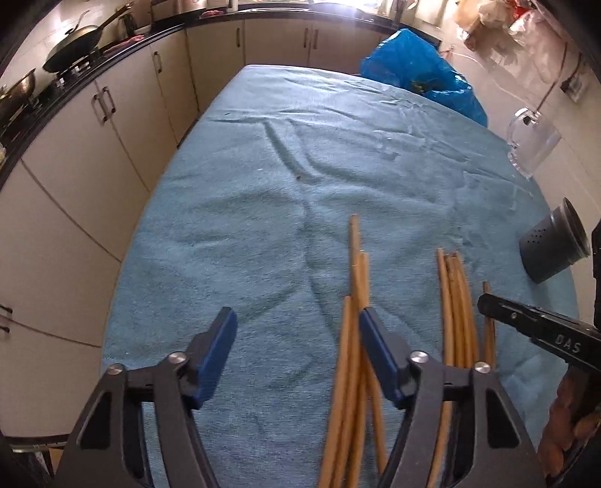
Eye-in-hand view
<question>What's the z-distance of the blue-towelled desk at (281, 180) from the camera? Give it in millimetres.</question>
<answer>201 mm from the camera.</answer>
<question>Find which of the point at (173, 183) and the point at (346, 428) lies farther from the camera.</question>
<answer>The more distant is the point at (173, 183).</answer>
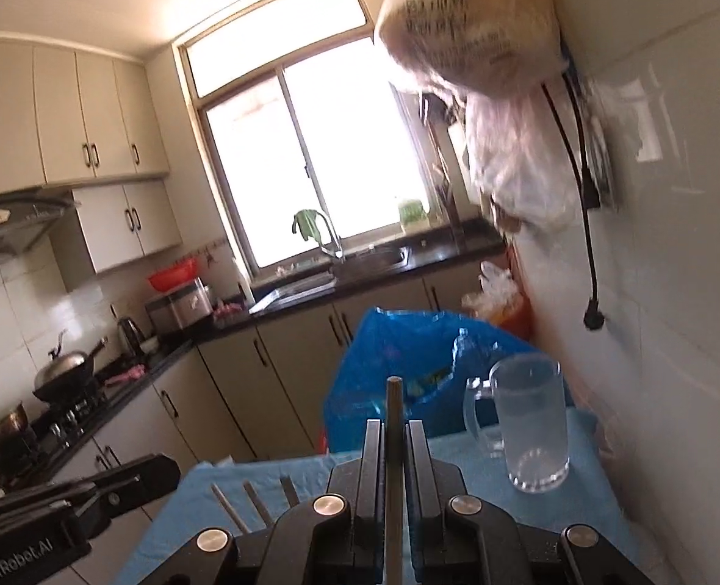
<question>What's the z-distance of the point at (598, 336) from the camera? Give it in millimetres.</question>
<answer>567 mm from the camera.</answer>
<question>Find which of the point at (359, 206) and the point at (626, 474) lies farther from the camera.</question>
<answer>The more distant is the point at (359, 206).</answer>
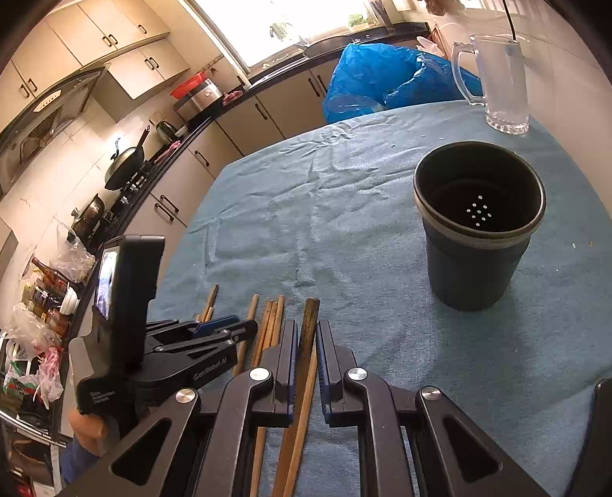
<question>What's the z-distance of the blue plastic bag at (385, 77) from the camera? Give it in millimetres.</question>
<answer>542 mm from the camera.</answer>
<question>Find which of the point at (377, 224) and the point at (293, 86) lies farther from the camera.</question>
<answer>The more distant is the point at (293, 86).</answer>
